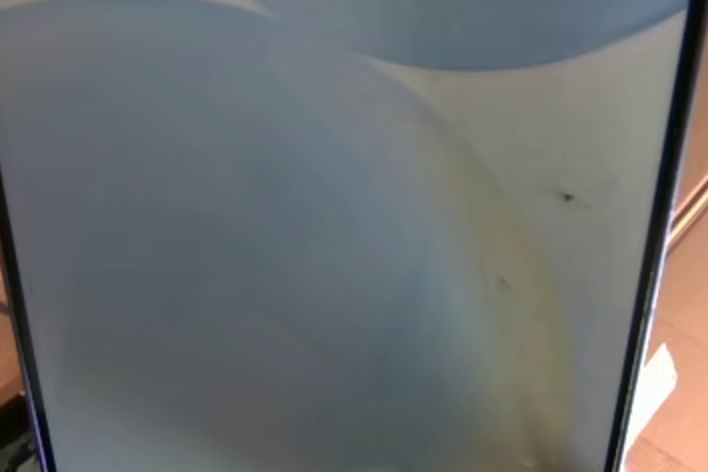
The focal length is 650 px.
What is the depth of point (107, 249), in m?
0.072
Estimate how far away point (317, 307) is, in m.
0.075
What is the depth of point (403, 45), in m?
0.065
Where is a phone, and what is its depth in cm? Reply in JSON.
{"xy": [331, 135], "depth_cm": 6.8}
